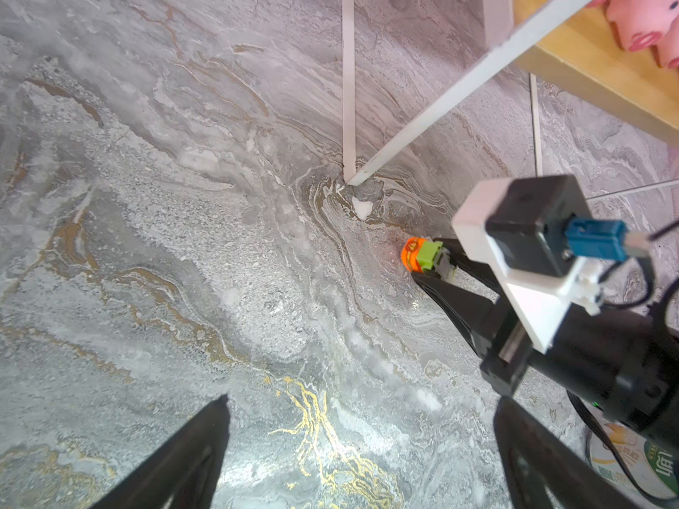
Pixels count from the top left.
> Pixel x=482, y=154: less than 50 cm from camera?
yes
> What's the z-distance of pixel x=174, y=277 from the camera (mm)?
Close to 197 mm.
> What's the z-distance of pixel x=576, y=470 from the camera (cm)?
Roughly 6 cm.
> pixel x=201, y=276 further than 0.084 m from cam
yes
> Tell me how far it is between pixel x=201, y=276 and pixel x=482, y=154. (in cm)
The distance is about 32 cm.
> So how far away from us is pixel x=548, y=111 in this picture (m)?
Around 0.39 m.
